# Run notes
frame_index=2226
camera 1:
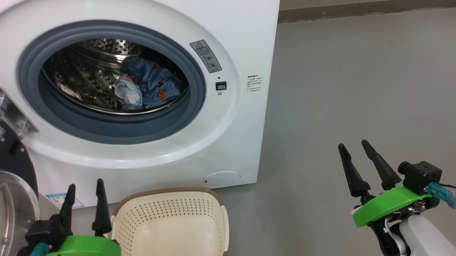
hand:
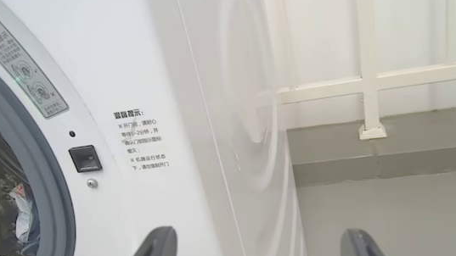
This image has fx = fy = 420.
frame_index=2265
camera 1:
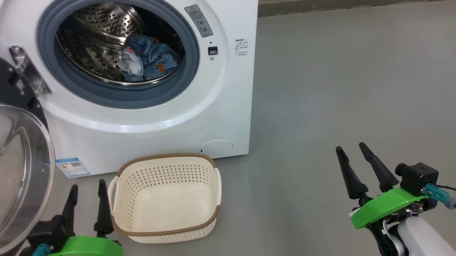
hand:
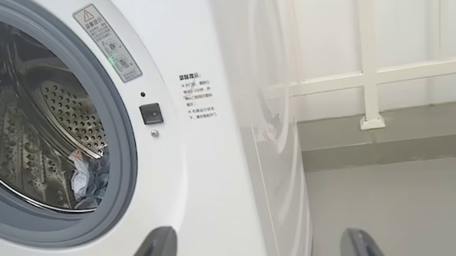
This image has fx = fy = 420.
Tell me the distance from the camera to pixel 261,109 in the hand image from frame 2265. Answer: 20.9 inches.
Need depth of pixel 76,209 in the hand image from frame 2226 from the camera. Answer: 14.4 inches.
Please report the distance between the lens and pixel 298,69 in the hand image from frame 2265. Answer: 53.6 inches.
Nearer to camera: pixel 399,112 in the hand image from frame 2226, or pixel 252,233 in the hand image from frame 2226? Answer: Pixel 252,233 in the hand image from frame 2226.
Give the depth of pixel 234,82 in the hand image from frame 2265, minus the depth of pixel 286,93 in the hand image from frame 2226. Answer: -31.9 inches.
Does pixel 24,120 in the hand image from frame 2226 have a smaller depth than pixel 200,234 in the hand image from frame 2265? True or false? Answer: True.
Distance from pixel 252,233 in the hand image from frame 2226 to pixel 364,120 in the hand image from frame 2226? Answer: 34.4 inches.
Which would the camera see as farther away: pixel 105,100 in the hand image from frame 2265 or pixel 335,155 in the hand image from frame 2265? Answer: Pixel 335,155 in the hand image from frame 2265.
